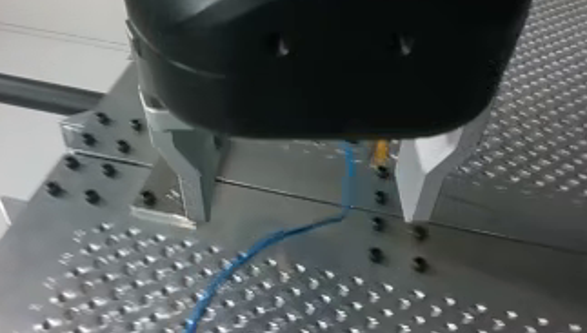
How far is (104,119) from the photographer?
470mm

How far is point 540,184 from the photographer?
47.1cm

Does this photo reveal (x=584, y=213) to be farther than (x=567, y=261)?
Yes

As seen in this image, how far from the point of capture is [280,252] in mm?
385

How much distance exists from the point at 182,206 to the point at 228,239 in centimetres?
4.3

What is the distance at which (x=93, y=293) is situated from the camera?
34.3cm

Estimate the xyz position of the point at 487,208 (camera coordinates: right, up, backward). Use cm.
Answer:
(15.3, -3.3, -44.2)

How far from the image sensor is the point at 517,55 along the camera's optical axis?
0.633 meters

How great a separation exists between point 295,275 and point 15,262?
0.185m

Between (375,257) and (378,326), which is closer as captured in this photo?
(378,326)

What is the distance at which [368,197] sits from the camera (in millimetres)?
436

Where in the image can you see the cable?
(240, 262)

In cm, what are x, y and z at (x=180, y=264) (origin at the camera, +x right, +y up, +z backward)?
(-7.6, -6.6, -36.8)

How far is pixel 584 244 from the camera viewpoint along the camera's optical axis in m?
0.423

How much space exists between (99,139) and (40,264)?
0.132 metres

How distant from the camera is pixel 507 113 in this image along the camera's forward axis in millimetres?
544

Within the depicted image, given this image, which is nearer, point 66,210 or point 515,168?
point 66,210

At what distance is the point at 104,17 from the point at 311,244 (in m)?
1.580
